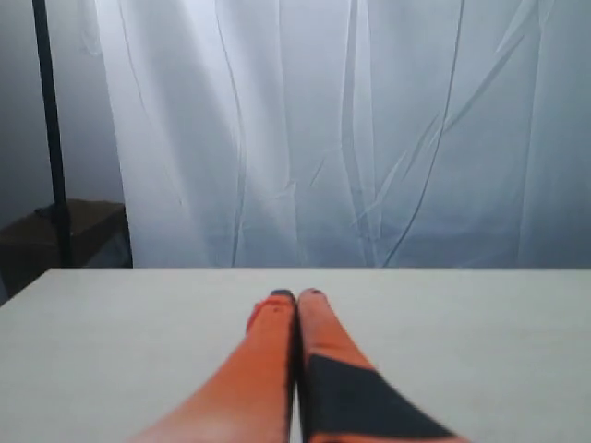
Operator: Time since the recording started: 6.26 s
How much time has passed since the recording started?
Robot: 6.26 seconds
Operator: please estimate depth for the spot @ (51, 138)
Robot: 31.0 in.
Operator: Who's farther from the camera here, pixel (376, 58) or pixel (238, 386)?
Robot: Pixel (376, 58).
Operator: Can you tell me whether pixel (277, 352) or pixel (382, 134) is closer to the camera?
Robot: Pixel (277, 352).
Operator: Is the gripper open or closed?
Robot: The gripper looks closed.
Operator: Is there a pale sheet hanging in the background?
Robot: Yes, a pale sheet hangs in the background.
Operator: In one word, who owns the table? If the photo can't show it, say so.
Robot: Unknown
